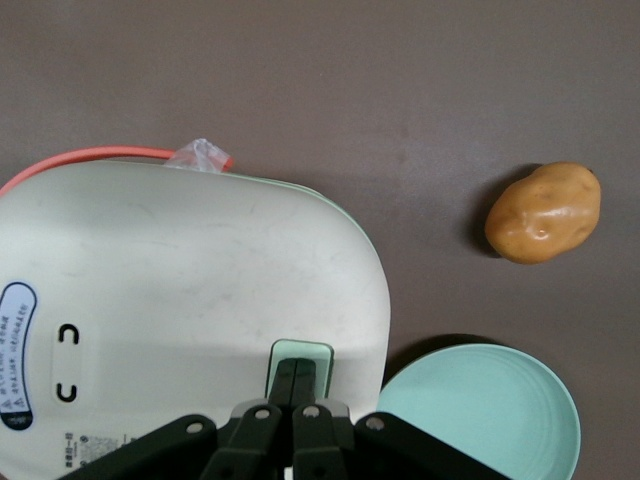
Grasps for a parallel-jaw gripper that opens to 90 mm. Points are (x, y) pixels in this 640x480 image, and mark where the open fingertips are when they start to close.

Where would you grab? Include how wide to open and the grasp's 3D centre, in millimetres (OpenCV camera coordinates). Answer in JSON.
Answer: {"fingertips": [[512, 167], [560, 258]], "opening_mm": 86, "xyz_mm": [172, -22, 310]}

